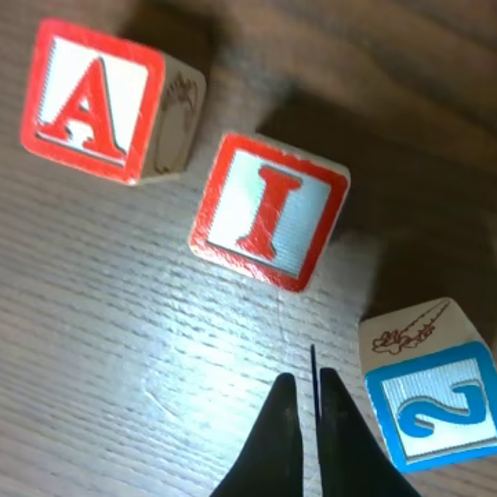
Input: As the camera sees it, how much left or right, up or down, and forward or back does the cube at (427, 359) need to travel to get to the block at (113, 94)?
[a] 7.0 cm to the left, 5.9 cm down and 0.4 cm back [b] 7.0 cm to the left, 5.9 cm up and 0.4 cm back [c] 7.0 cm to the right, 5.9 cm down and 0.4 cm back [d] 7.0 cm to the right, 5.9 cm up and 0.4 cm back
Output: [b]
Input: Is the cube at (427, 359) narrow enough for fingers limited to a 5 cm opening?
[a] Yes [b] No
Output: [a]
